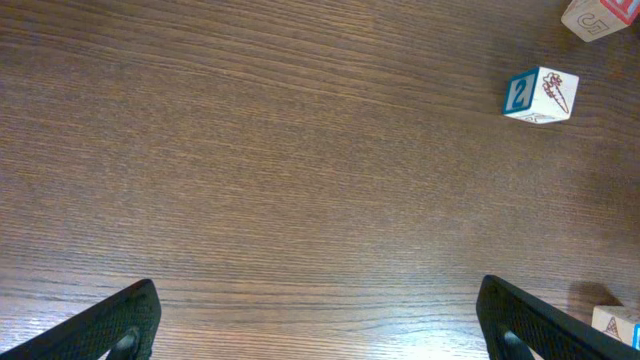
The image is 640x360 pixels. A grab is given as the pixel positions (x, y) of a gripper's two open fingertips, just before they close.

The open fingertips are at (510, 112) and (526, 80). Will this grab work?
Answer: No

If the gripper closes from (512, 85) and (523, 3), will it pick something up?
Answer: No

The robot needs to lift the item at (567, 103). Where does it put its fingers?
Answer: [[516, 139], [532, 59]]

